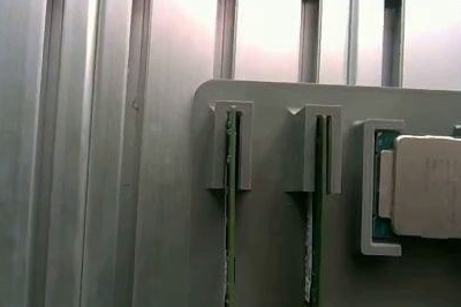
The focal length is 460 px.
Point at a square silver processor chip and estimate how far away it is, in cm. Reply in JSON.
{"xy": [437, 170], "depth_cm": 19.1}
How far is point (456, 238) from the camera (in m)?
0.192
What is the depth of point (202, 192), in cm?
20.5
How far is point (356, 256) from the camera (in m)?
0.202
